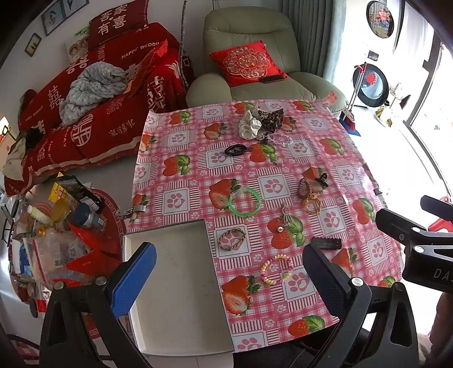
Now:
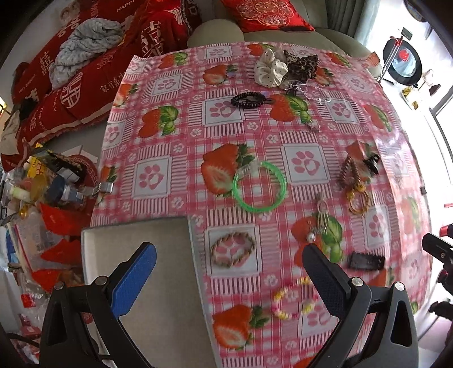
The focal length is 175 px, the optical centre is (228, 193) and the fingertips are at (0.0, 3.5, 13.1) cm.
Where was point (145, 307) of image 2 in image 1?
[174, 284]
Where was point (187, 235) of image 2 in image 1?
[203, 233]
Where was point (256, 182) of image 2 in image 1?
[243, 200]
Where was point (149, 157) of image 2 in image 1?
[173, 188]
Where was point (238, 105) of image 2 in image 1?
[229, 154]
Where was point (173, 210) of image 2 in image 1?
[192, 220]
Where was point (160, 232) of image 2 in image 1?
[185, 233]
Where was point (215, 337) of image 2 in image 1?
[224, 304]
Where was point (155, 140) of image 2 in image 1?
[175, 177]
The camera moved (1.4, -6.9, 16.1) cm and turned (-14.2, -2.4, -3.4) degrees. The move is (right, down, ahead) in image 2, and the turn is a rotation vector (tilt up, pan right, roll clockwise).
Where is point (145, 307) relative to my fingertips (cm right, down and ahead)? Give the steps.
In image 1: (174, 284)
Lens distortion: too large to triangulate
Depth by eye ≈ 20.5 cm
Right of the camera ≈ -12.8 cm
Down from the camera ≈ 17.6 cm
From the fingertips = (right, down, depth) − fingertips = (-12.8, 17.6, 20.5) − (0.0, 3.5, 13.1) = (-12.8, 14.1, 7.4) cm
Between the fingers? no
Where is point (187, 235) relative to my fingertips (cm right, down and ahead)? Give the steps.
In image 1: (203, 233)
Lens distortion: small
With the camera's turn undone = (203, 233) rotated by (14.2, 2.4, 3.4) degrees = (210, 188)
Disparity in y = 188 − 235 = -47 px
Pixels from centre = 188 − 193 = -5 px
Depth = (focal length × move down − pixels from centre × move ahead) / disparity = (175 × (-6.9) − (-5) × 16.1) / (-47) = (-1207.5 − (-80.5)) / (-47) = -1127 / (-47) = 24.0 cm
Right of the camera ≈ -5.9 cm
Down from the camera ≈ 6.1 cm
From the fingertips = (right, down, depth) − fingertips = (-5.9, 6.1, 24.0) − (0.0, 3.5, 13.1) = (-5.9, 2.6, 10.9) cm
Between the fingers? no
